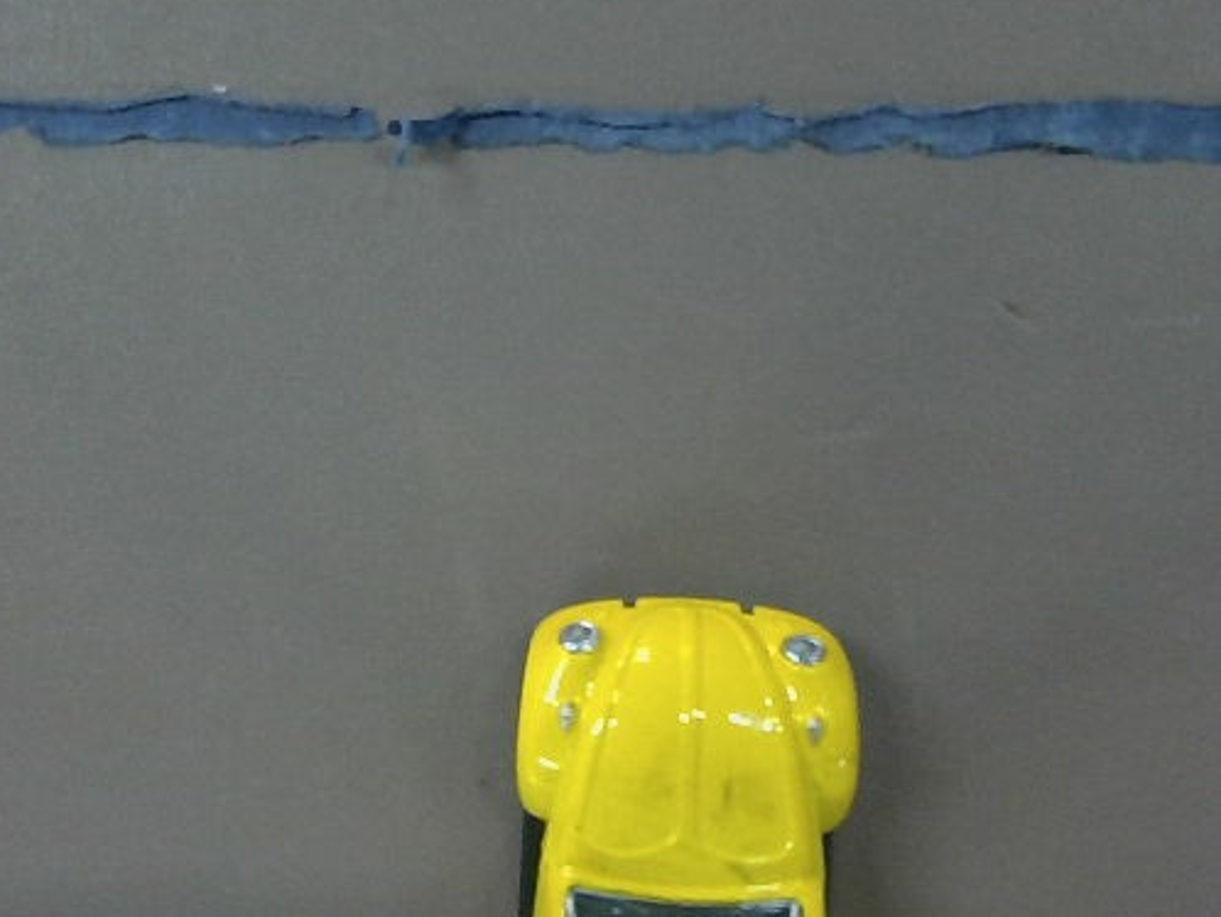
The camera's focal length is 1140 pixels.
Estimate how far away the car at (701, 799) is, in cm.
15.1
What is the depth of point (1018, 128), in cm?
17.6
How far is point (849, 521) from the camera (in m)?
0.176
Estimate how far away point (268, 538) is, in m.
0.182
